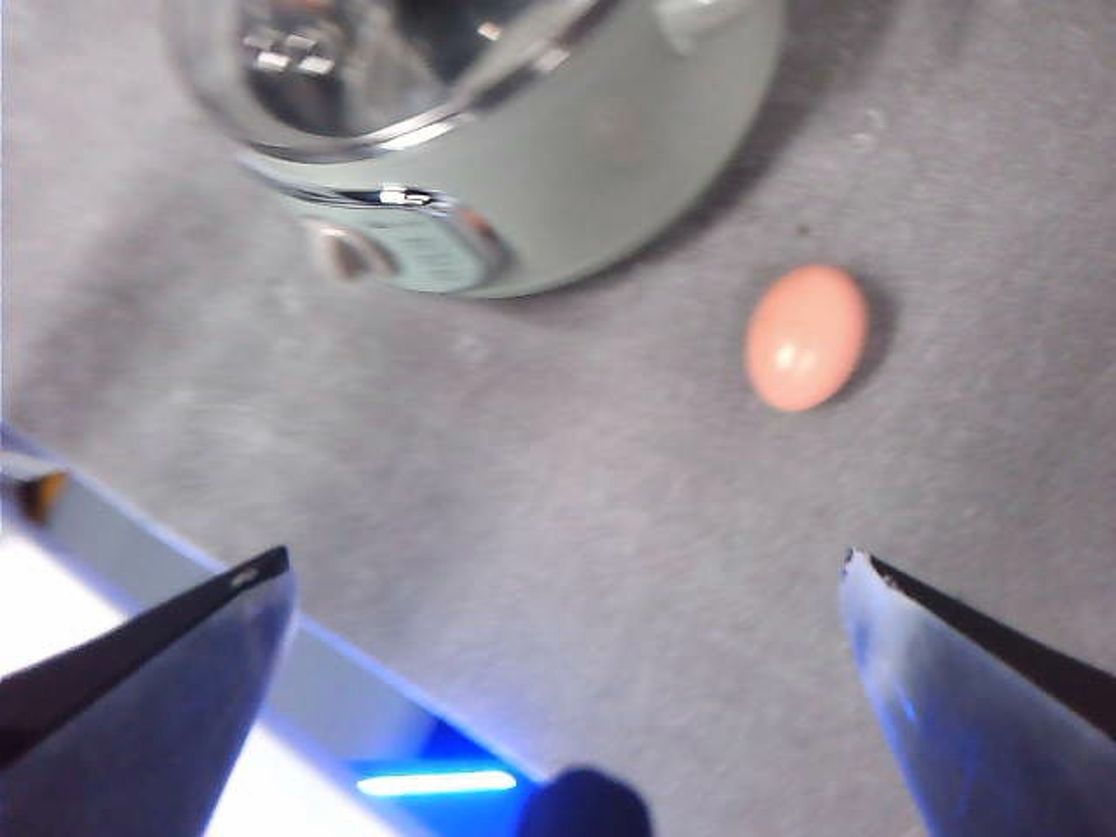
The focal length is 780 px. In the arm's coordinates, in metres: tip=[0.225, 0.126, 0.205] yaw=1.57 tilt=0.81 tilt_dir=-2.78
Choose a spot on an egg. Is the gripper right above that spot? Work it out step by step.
Egg: at (808, 326)
Spot straight below the gripper: (745, 658)
Offset right in the image ≈ 0.039 m
Offset up in the image ≈ 0.115 m
Image right, in the arm's axes = (cos(yaw), sin(yaw)) = (cos(1.57), sin(1.57)) = (0.001, 1.000)
Image up, in the arm's axes = (-sin(yaw), cos(yaw)) = (-1.000, 0.001)
Move = offset right · image right + offset up · image up = 0.039 · (0.001, 1.000) + 0.115 · (-1.000, 0.001) = (-0.115, 0.039) m
New position = tip + move = (0.225, 0.126) + (-0.115, 0.039) = (0.110, 0.165) m
Distance to move = √((-0.115)² + 0.039²) = 0.121 m
Lined up (within 0.02 m)? 0.121 ≥ 0.02, so no
